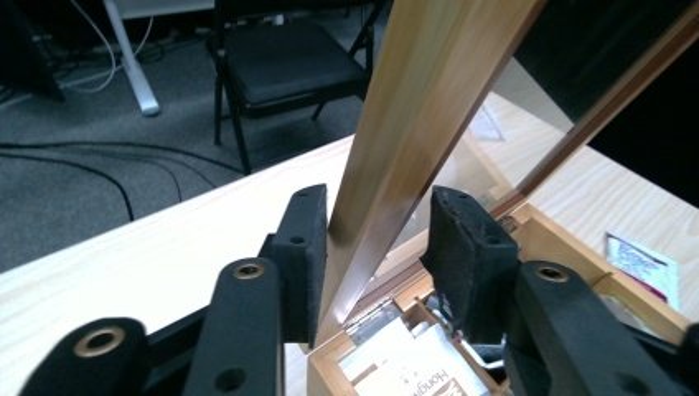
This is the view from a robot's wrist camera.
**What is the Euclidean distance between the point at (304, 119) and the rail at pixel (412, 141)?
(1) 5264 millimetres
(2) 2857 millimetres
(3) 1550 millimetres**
(3) 1550 millimetres

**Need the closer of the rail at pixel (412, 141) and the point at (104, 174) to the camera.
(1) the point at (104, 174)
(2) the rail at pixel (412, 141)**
(2) the rail at pixel (412, 141)

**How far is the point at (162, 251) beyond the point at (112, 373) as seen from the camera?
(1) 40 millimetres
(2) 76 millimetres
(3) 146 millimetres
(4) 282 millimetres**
(4) 282 millimetres

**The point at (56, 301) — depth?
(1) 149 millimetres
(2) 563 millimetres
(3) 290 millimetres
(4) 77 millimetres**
(3) 290 millimetres

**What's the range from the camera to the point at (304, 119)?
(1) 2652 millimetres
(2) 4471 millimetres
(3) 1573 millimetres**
(3) 1573 millimetres

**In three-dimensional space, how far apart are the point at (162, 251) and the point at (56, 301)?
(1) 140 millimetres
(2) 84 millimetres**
(2) 84 millimetres

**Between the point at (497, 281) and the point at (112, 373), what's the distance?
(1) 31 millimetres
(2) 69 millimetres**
(2) 69 millimetres

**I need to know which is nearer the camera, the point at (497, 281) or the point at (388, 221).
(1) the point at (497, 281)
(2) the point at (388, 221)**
(1) the point at (497, 281)

